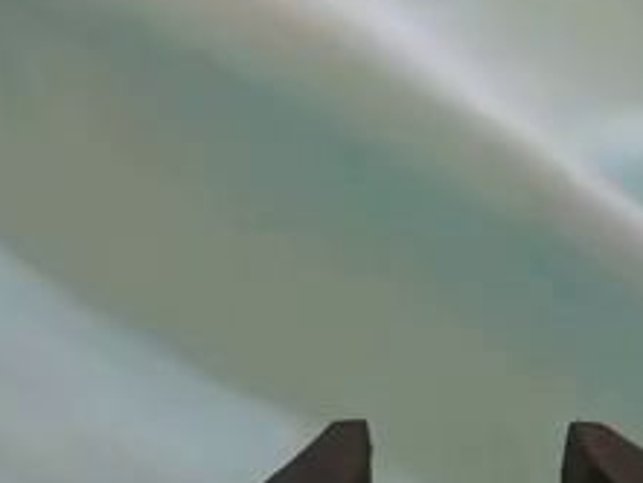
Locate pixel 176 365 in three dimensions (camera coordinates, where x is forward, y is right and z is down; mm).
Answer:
(170, -26, 22)

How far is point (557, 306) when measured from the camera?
0.16 metres

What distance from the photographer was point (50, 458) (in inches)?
6.47

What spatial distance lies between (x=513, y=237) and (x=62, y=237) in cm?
8.4

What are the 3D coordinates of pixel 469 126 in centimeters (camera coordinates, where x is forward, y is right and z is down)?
(17.2, 2.7, -2.1)

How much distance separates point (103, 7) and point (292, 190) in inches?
2.09

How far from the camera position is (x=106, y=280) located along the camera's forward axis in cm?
17.7

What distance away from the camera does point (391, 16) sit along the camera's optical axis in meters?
0.18

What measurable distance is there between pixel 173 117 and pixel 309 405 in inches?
2.41

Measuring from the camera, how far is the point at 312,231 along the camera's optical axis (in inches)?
6.80

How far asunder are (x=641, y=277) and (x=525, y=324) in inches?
0.84

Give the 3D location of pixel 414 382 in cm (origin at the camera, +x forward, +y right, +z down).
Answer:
(16.1, 1.6, 2.4)

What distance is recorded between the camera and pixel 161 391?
0.553 ft

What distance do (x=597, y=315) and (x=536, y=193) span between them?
0.078 feet

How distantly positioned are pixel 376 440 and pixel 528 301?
0.04 meters

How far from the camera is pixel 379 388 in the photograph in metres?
0.16

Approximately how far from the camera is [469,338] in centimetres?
16.2

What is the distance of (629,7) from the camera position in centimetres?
17.8
